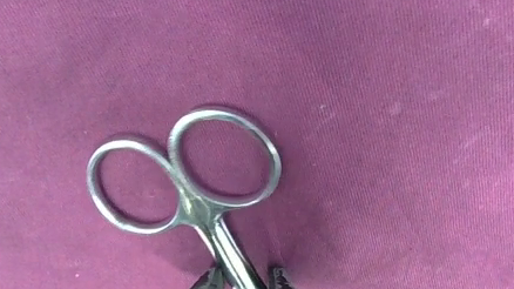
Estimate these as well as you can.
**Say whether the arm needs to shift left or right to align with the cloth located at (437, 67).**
Right, no doubt.

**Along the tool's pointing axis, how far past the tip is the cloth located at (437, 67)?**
Estimated 0.013 m.

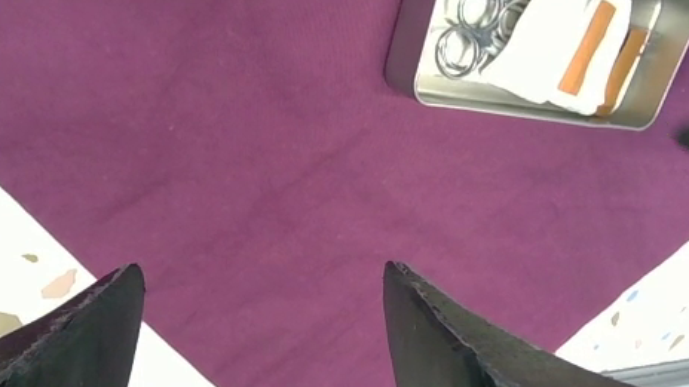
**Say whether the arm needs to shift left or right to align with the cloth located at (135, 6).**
Left, no doubt.

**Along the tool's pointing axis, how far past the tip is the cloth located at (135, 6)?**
Estimated 0.141 m.

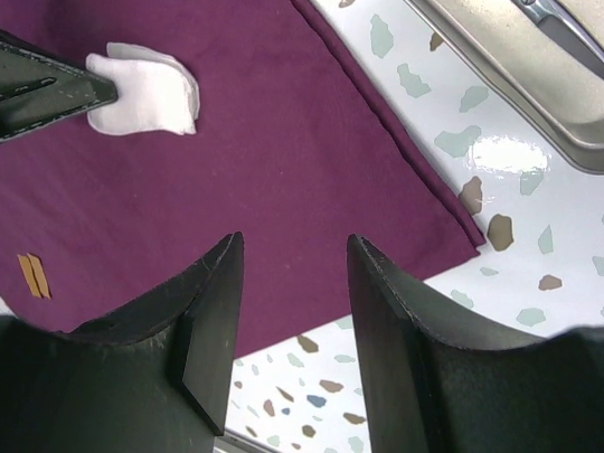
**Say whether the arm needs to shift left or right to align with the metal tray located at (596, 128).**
Right, no doubt.

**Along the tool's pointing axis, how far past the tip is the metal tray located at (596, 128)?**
Estimated 0.054 m.

